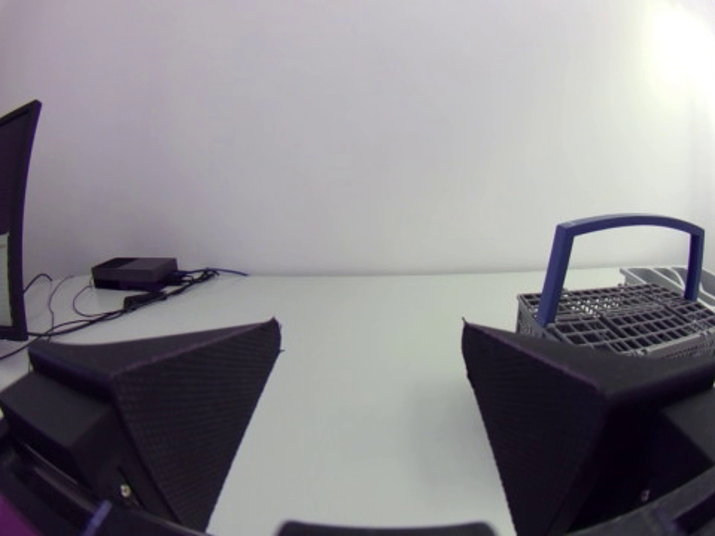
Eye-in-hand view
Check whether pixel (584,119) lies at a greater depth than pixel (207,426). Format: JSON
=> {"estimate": true}
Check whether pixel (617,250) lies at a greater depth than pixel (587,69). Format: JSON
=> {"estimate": true}
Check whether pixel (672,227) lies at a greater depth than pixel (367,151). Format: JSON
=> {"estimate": false}
